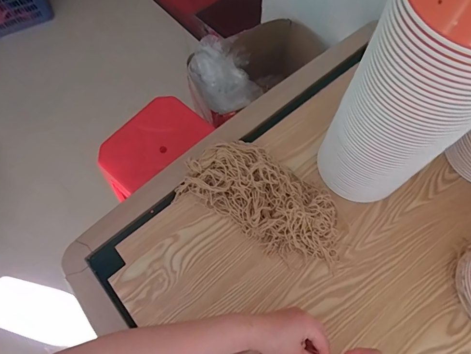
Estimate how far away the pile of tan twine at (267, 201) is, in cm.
63.0
